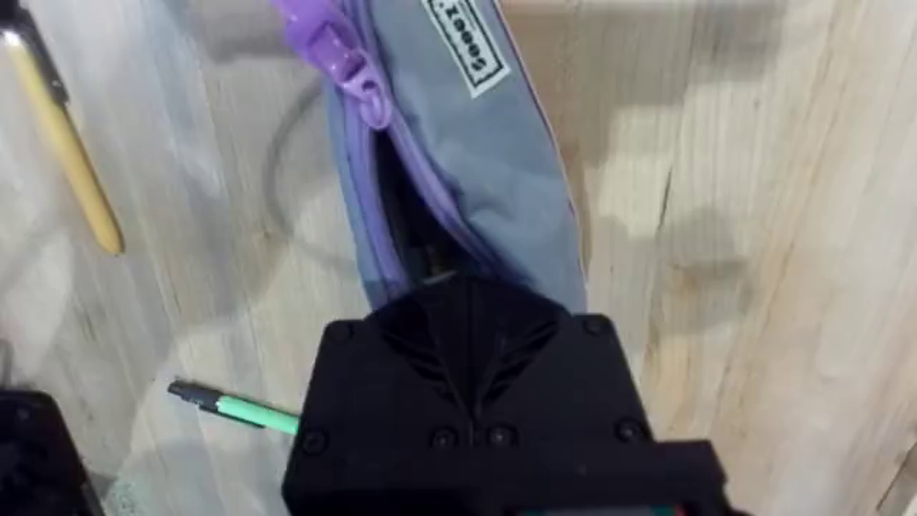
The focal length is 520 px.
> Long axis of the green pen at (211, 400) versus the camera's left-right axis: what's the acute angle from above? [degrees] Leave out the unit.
18
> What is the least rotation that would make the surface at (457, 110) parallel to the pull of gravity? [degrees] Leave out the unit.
44
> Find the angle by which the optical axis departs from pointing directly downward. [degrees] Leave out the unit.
26
